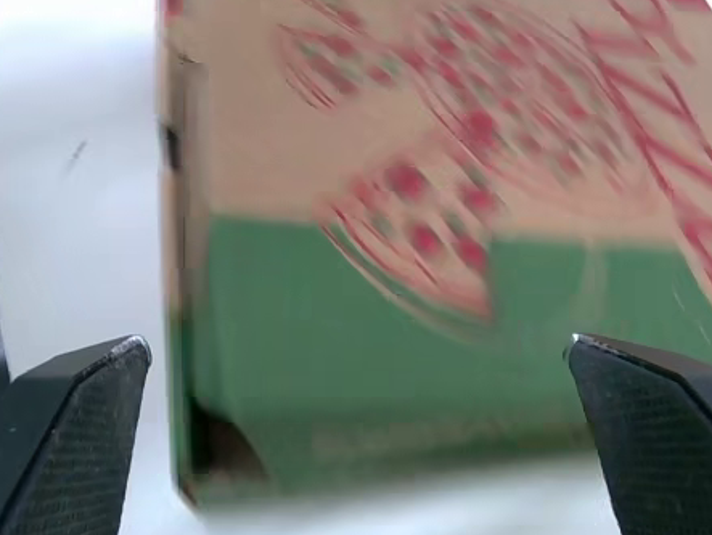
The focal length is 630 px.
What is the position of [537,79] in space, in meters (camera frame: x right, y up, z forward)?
(0.058, 0.061, 0.210)

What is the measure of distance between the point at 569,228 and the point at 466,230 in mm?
33

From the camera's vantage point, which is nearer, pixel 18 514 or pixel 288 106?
pixel 18 514

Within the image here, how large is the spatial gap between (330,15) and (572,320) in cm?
11.4

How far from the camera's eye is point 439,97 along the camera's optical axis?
0.621 feet

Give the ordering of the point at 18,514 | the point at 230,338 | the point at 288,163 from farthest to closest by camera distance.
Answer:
the point at 288,163 → the point at 230,338 → the point at 18,514

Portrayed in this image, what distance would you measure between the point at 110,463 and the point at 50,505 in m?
0.023

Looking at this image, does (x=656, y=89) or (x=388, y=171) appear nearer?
(x=388, y=171)

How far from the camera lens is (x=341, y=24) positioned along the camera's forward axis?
0.193m

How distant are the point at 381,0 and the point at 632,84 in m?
0.092

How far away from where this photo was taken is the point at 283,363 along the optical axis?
4.98 inches

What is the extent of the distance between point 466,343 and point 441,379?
0.012 metres

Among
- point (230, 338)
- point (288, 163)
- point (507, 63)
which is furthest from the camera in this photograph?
point (507, 63)

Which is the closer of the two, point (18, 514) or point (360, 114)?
point (18, 514)

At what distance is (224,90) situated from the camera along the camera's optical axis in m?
0.162

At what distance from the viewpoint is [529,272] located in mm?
161

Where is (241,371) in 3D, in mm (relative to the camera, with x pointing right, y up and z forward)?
(-23, -21, 123)

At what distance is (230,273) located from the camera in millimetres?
133

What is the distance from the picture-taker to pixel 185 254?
145mm

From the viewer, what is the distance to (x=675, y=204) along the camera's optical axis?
0.197 meters

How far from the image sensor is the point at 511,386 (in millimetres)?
141

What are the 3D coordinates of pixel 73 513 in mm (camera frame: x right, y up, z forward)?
(-32, -28, 68)
